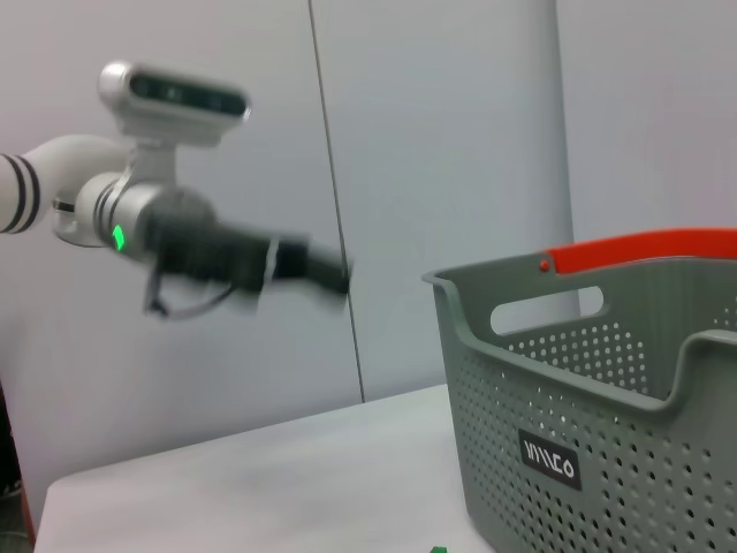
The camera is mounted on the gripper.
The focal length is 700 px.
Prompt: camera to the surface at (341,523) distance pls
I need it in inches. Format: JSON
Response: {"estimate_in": 22.8}

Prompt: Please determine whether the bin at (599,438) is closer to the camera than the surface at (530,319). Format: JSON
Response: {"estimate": true}

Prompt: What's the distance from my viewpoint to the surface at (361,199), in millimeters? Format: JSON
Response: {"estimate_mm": 879}

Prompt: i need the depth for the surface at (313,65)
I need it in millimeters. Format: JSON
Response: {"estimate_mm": 834}

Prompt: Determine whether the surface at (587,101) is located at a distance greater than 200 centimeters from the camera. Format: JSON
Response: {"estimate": false}

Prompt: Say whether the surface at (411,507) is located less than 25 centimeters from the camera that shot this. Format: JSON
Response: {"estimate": false}

